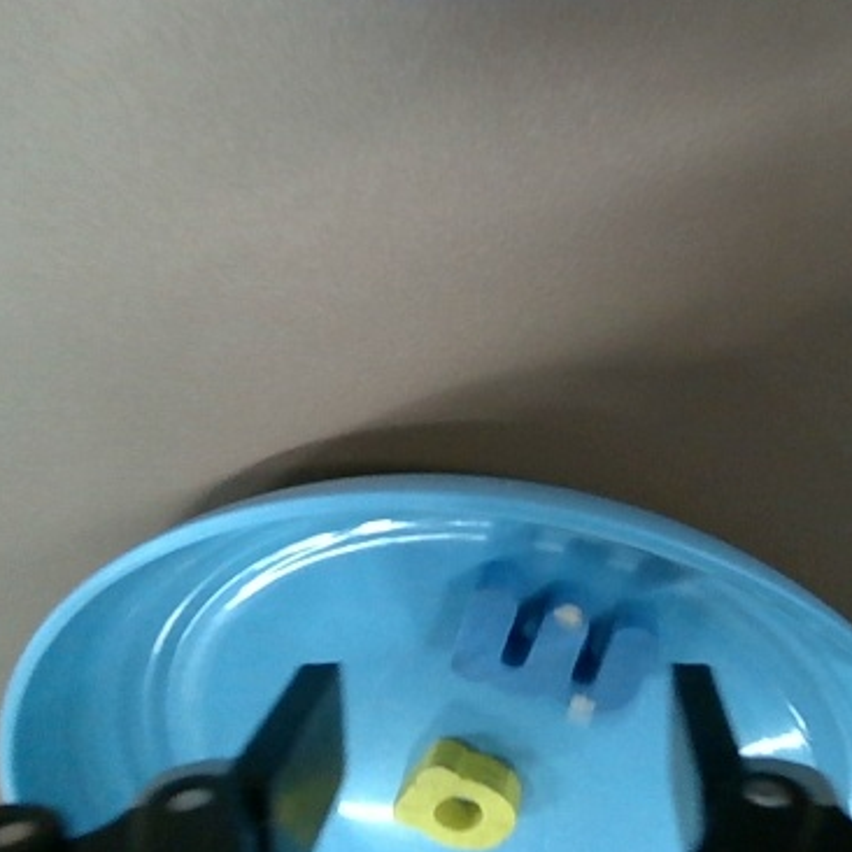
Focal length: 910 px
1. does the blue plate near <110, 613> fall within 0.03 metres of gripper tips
No
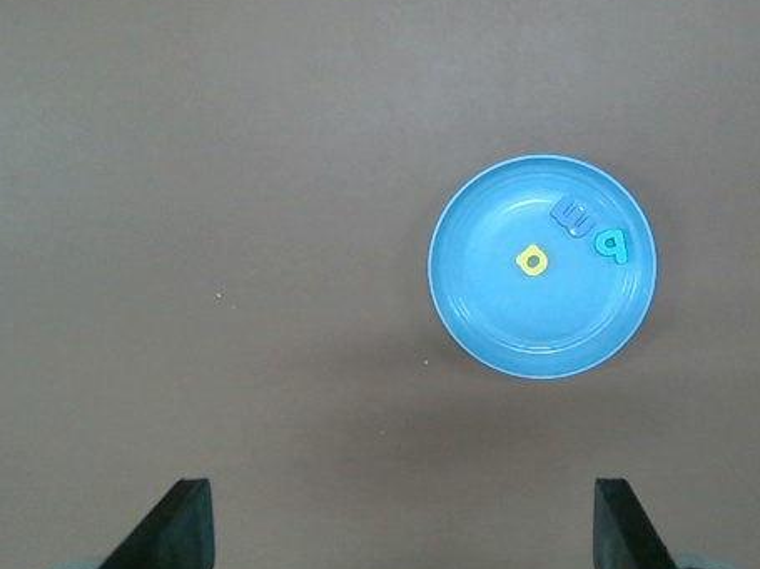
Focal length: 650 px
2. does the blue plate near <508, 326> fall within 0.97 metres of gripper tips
Yes
